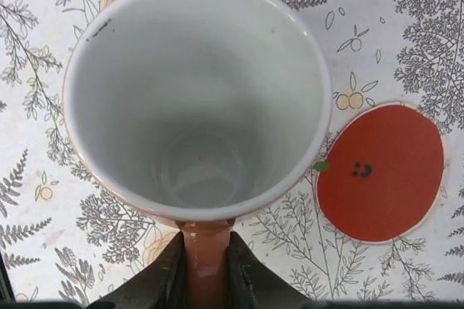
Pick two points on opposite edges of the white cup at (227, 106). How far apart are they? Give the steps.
Real size ≈ 7.6 cm
Edges: (63, 106), (331, 106)
Size in pixels = 331 − 63 = 268 px
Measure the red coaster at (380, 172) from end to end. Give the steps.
Real size ≈ 8.6 cm
Edges: (351, 237), (414, 109)
Size in pixels = √((414 − 351)² + (237 − 109)²) = 143 px
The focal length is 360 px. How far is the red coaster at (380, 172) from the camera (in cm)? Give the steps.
Depth = focal length × real size / size in pixels = 360 × 8.6 / 143 = 21.7 cm
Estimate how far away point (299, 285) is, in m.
0.24
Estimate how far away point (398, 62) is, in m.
0.21
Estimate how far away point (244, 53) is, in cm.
12.5
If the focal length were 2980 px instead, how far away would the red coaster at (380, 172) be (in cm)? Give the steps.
Depth = focal length × real size / size in pixels = 2980 × 8.6 / 143 = 179.2 cm
